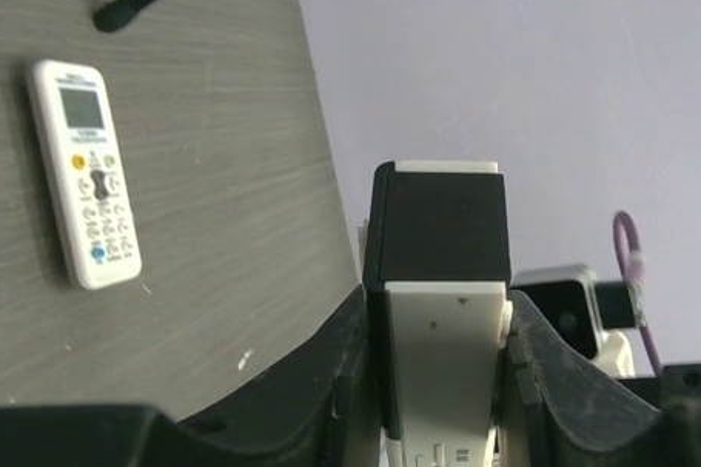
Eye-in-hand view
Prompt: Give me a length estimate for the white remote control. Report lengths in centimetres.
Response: 13.1 cm

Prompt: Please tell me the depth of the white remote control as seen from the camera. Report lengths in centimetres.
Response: 38.1 cm

